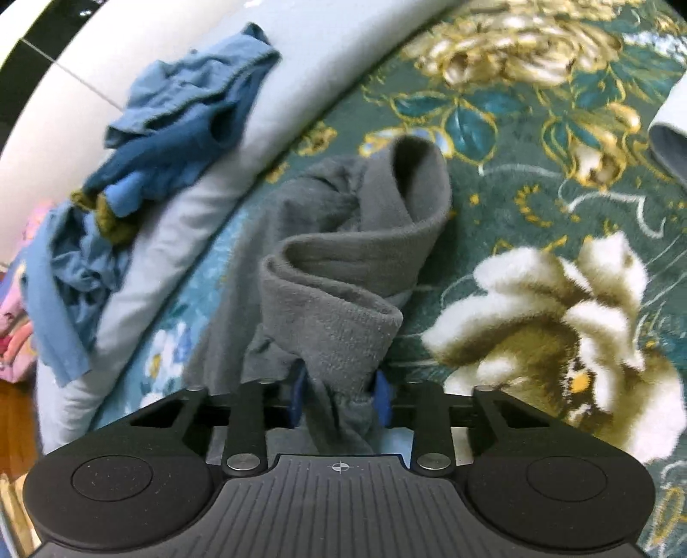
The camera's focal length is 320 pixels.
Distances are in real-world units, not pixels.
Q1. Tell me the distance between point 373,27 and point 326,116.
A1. 12.8cm

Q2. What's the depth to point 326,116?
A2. 30.5cm

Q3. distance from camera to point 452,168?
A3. 21.0cm

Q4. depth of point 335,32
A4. 28.9cm

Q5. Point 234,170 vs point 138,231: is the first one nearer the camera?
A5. yes

